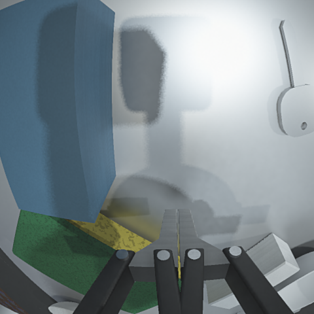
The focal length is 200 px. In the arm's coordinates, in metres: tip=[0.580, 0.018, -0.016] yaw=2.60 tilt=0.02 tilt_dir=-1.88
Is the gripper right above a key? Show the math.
Key: pixel (299, 95)
Where the gripper would land: (177, 203)
Error right in the picture ≈ 0.057 m
Error up in the picture ≈ 0.059 m
Picture right, in the arm's axes = (cos(yaw), sin(yaw)) = (cos(2.60), sin(2.60)) = (-0.857, 0.516)
Picture up, in the arm's axes = (-sin(yaw), cos(yaw)) = (-0.516, -0.857)
Move = error right × picture right + error up × picture up = 0.057 × (-0.857, 0.516) + 0.059 × (-0.516, -0.857) = (-0.079, -0.021) m
Goal = tip + move = (0.580, 0.018) + (-0.079, -0.021) = (0.501, -0.003) m
Length of the move = √((-0.079)² + (-0.021)²) = 0.082 m
Lined up (within 0.02 m)? 0.082 ≥ 0.02, so no
